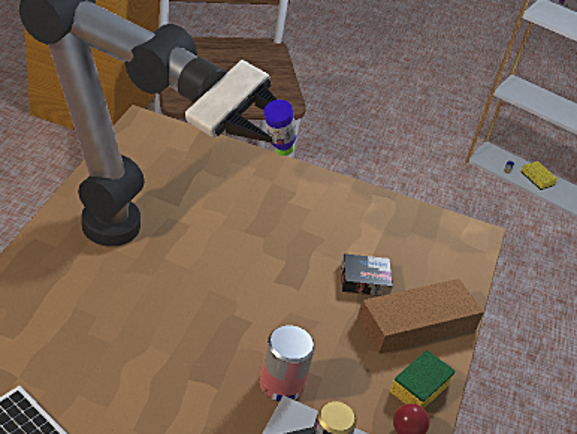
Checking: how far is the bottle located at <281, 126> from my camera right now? The camera is 1.29 meters from the bottle located at <281, 126>.
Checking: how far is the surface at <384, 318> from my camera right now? The camera is 1.51 meters from the surface at <384, 318>.
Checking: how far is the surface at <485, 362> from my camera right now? The camera is 2.65 meters from the surface at <485, 362>.
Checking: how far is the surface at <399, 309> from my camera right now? The camera is 1.54 meters from the surface at <399, 309>.
